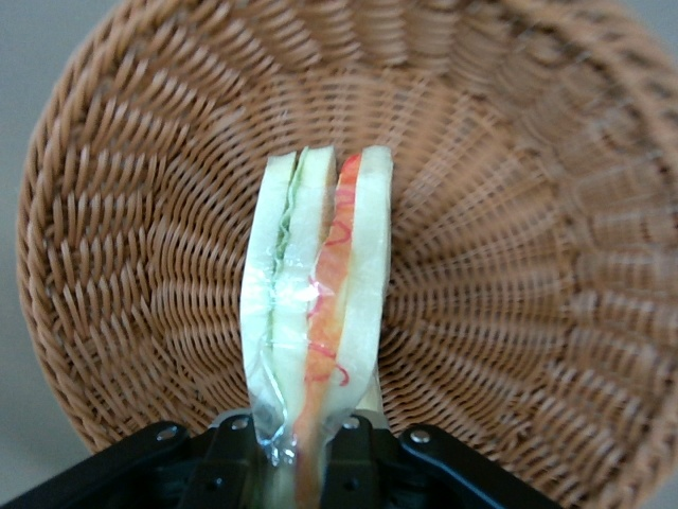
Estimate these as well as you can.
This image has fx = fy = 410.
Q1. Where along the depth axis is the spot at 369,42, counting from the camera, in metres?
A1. Its depth is about 0.170 metres.

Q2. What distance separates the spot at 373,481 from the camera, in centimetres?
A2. Approximately 8.8 centimetres.

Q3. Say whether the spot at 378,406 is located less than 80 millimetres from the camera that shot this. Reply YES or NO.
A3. NO

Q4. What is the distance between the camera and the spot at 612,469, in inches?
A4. It's 6.8 inches away.

